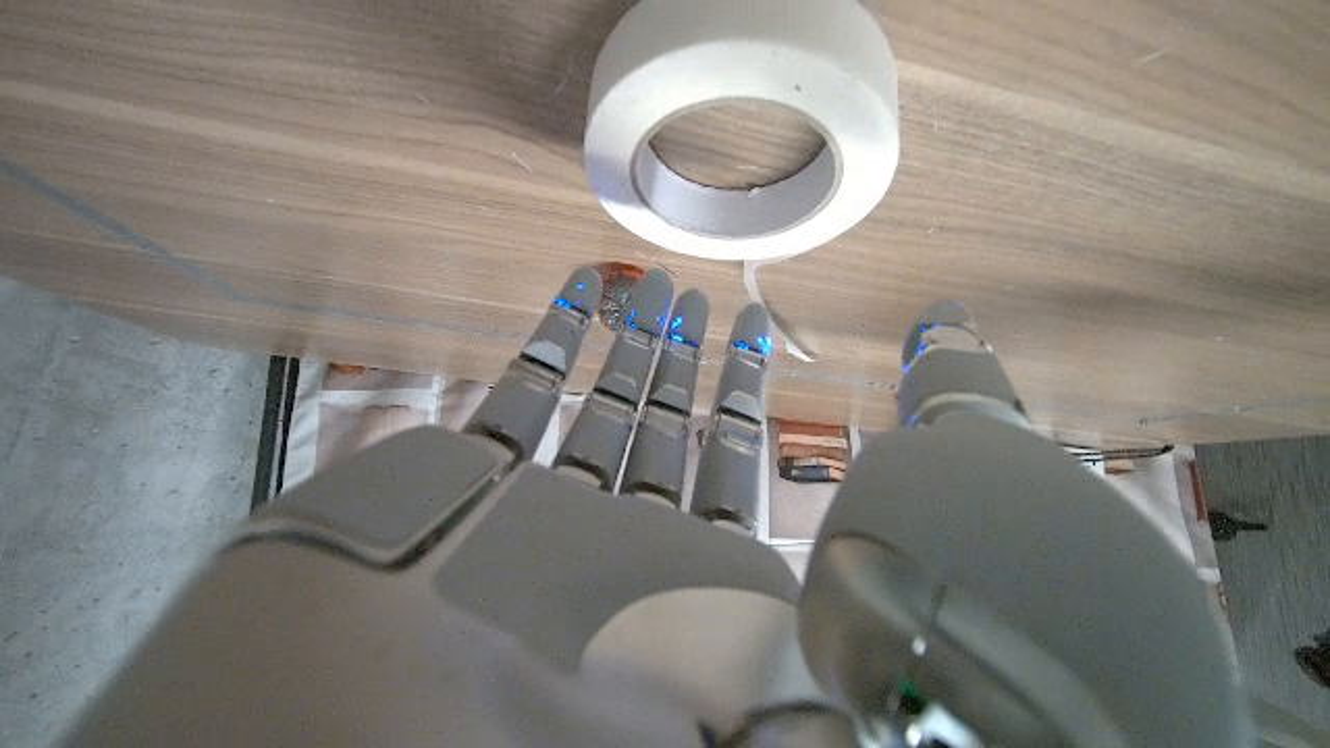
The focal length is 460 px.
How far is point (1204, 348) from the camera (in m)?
0.36
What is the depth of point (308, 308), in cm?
45.0
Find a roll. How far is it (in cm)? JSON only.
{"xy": [695, 52], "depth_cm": 13.0}
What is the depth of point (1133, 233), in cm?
23.1
